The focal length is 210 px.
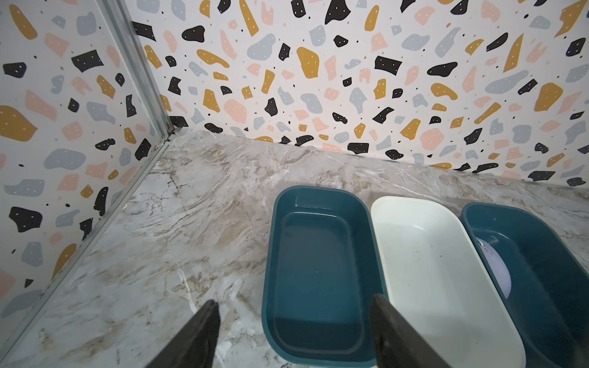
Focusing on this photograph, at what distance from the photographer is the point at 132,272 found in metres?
0.322

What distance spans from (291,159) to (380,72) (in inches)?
9.96

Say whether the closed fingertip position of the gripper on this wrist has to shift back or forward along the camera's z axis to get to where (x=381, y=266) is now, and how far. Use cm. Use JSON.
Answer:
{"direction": "forward", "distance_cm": 19.4}

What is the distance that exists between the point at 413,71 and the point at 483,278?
0.363m

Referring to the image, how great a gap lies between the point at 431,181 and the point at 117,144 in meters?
0.720

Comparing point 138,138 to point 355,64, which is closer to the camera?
point 355,64

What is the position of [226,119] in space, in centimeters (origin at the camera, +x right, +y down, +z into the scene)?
(-16.6, -17.3, 53.2)

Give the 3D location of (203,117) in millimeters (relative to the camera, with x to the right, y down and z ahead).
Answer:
(-225, -180, 533)

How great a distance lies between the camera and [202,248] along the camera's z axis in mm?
355

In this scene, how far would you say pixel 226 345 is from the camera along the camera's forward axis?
0.914 feet

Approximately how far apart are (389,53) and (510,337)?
17.59 inches

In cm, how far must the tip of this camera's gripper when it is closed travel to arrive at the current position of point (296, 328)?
23.9

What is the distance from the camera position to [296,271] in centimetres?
34.1

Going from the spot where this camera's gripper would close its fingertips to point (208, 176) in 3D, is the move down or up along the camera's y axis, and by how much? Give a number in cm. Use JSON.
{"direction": "up", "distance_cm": 8.1}

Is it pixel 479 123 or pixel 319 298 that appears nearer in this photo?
pixel 319 298

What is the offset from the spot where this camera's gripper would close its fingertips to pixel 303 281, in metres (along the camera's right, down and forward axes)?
(0.021, 0.086, 0.237)

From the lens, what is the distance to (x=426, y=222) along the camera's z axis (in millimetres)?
400

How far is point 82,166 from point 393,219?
59.2cm

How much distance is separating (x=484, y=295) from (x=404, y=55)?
1.313ft

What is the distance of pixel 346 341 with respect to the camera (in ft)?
0.949

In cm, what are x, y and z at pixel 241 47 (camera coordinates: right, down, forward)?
(-9.7, -26.8, 40.9)

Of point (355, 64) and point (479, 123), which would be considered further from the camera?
point (479, 123)

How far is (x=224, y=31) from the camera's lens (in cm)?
39.4

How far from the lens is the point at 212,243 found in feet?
1.188

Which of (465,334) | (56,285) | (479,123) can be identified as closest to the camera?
(465,334)

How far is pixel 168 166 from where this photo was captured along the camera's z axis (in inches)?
18.02

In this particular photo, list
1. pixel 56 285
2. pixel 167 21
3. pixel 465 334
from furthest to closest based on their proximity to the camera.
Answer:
1. pixel 167 21
2. pixel 56 285
3. pixel 465 334
